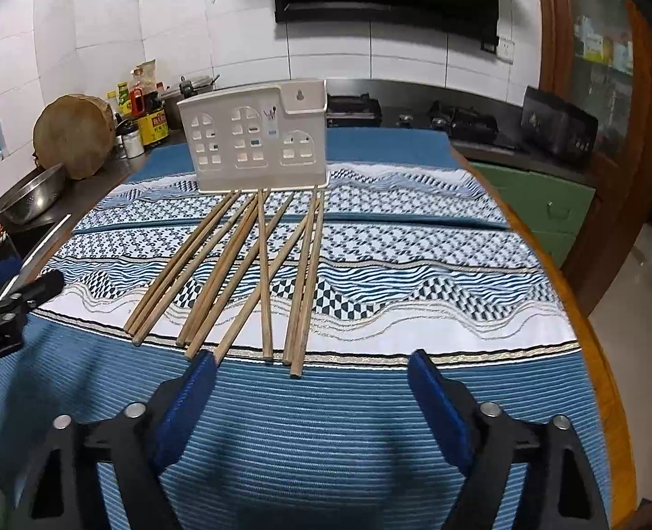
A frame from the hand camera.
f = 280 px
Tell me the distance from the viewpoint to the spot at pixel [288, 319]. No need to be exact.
21 cm
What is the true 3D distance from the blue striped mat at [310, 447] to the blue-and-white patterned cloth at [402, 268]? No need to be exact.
17 cm
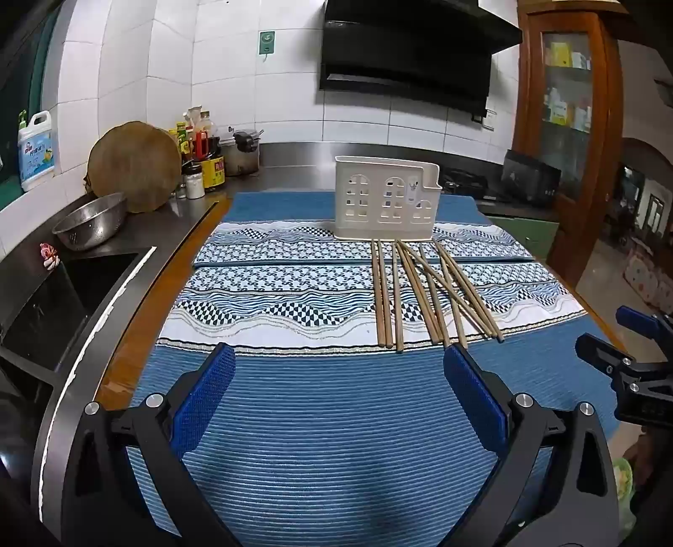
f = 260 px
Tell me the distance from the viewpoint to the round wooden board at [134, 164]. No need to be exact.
56 cm
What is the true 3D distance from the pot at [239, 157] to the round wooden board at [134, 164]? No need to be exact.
45 cm
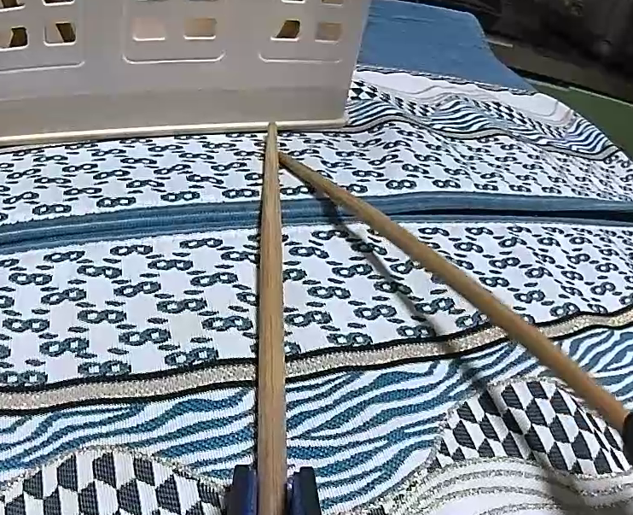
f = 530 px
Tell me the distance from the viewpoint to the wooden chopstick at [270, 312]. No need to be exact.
16 cm
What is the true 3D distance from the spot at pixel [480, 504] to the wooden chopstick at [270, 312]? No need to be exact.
8 cm
